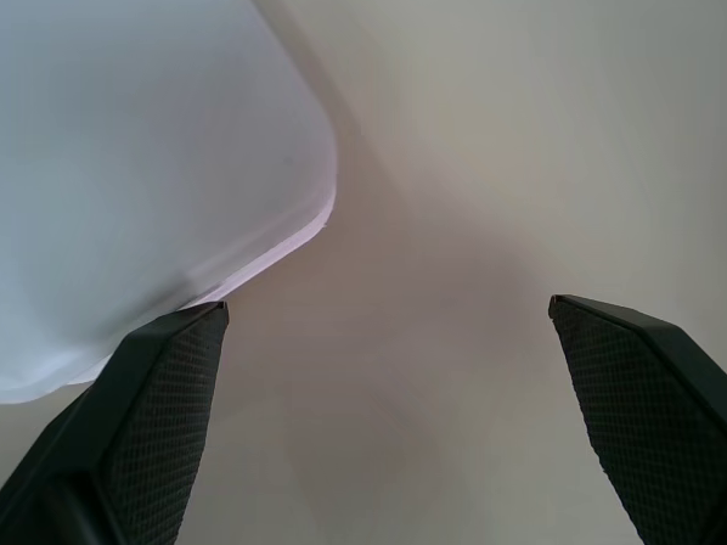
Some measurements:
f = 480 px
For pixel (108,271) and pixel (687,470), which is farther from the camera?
Farther: pixel (108,271)
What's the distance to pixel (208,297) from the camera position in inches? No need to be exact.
Roughly 4 inches.
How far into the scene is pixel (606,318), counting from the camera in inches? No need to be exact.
3 inches.
